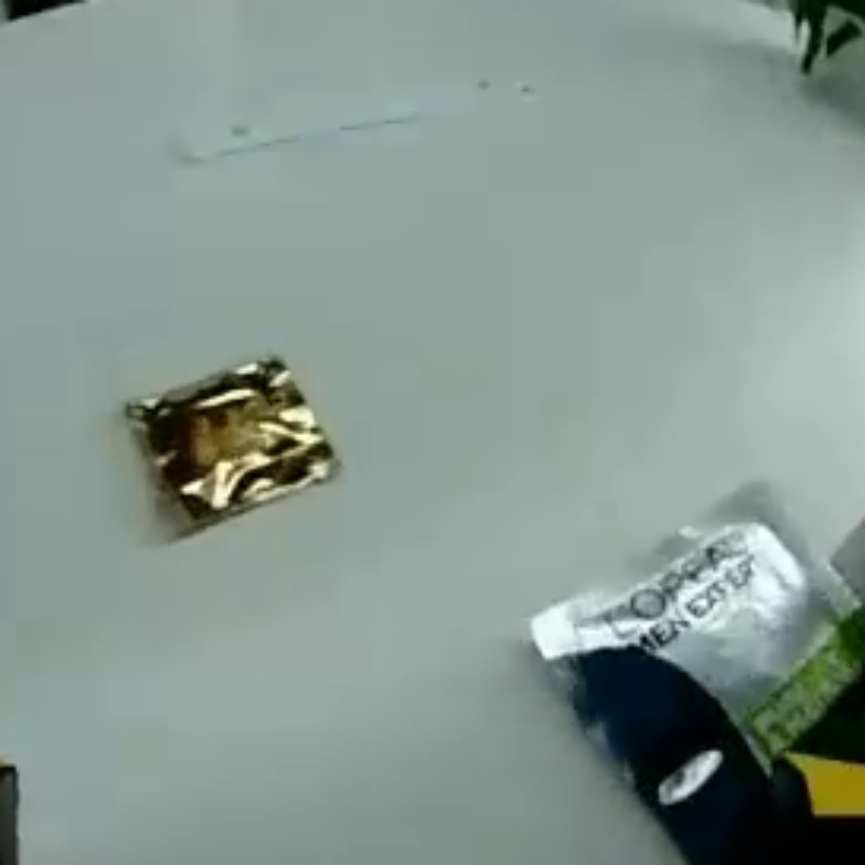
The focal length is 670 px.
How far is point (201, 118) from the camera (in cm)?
39.5
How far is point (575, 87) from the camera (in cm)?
47.7
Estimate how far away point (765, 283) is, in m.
0.320
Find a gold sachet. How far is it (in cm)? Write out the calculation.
Pixel: (229, 442)
Opposite edges: (152, 471), (311, 409)
Span in pixels = sqrt((311 - 152)^2 + (471 - 409)^2) = 171 px
Physical span: about 6.1 cm
Depth = focal length * physical span / span in pixels = 670 * 6.1 / 171 = 23.9 cm
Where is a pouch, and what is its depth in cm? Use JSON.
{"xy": [762, 704], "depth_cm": 17.5}
